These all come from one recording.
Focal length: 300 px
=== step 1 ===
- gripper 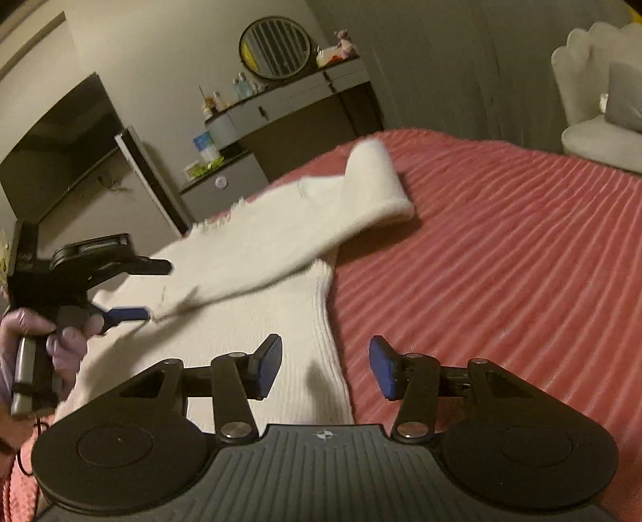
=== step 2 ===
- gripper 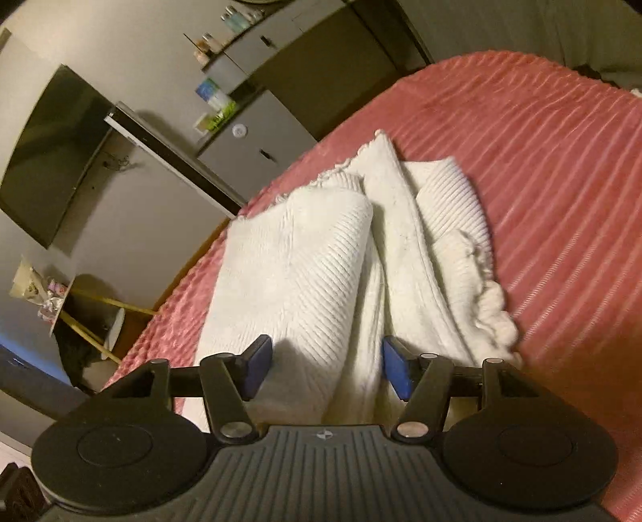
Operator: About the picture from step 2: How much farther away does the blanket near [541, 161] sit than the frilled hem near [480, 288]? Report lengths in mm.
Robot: 29
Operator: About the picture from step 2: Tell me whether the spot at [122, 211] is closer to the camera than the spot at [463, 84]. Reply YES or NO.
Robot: NO
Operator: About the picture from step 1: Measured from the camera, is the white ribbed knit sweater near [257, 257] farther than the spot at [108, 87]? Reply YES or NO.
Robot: NO
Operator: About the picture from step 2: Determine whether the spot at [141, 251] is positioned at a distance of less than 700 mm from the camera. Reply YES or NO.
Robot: NO
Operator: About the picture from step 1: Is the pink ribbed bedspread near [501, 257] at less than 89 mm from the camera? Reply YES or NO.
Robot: NO
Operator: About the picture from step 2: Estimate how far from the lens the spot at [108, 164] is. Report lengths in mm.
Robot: 1288
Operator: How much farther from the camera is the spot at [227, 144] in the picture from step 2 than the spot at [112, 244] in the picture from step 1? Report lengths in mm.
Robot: 884
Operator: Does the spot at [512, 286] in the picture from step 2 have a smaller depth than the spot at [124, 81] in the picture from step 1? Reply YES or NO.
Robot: YES
